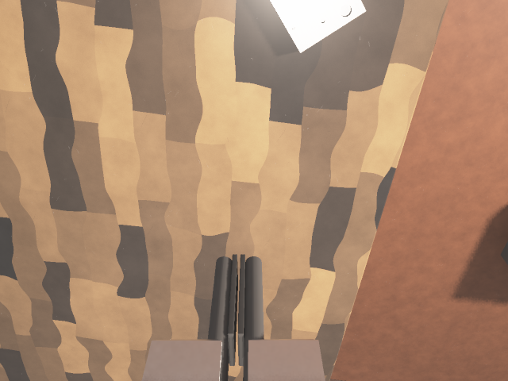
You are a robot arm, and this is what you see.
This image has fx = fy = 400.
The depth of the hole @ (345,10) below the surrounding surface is 0.009 m.
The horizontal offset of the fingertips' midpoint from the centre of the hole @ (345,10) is 0.079 m.
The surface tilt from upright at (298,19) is 90 degrees.
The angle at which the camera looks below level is 59 degrees.
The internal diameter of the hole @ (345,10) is 0.012 m.
